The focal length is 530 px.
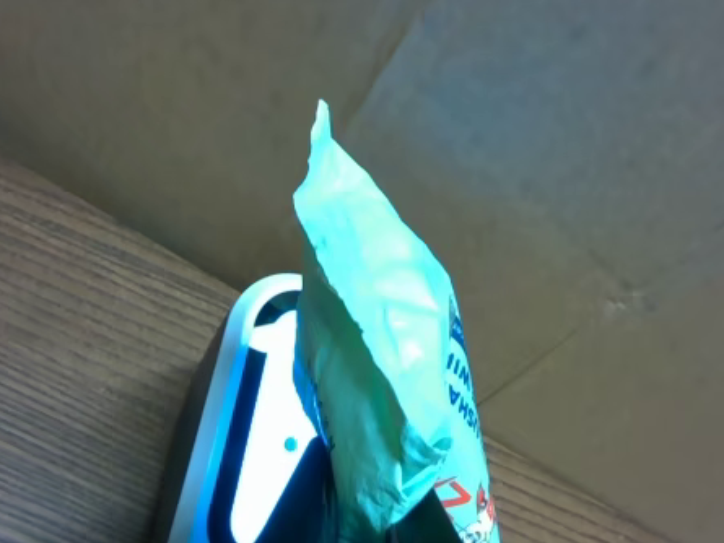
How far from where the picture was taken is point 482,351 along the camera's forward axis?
0.890 feet

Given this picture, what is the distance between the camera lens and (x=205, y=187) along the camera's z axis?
0.820ft

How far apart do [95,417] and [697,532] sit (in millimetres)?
342

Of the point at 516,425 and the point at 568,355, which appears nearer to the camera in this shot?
the point at 568,355

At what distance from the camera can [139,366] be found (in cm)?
22.2

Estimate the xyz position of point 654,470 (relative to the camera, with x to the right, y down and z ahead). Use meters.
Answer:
(0.165, 0.112, 0.293)

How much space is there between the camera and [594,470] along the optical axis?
0.999 ft

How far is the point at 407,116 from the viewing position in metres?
0.206

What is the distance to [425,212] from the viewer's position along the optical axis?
0.754ft

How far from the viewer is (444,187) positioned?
0.220 m

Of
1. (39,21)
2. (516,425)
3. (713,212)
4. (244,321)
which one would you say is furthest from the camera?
(516,425)

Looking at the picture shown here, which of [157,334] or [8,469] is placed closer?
[8,469]

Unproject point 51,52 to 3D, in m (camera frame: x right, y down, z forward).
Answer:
(-0.135, -0.095, 0.230)

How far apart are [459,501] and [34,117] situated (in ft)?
0.850

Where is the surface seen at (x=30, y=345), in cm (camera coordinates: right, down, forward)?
(-12.9, 2.9, 20.6)

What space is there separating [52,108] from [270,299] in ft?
0.544

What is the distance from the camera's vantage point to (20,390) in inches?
7.64

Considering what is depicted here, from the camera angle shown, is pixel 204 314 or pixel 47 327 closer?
pixel 47 327

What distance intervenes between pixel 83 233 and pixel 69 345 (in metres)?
0.061

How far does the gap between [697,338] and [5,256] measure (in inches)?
12.01

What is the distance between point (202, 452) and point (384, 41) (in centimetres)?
15.0

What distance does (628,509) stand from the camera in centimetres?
31.6

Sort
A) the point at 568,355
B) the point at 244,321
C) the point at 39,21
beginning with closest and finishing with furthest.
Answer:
the point at 244,321 < the point at 39,21 < the point at 568,355
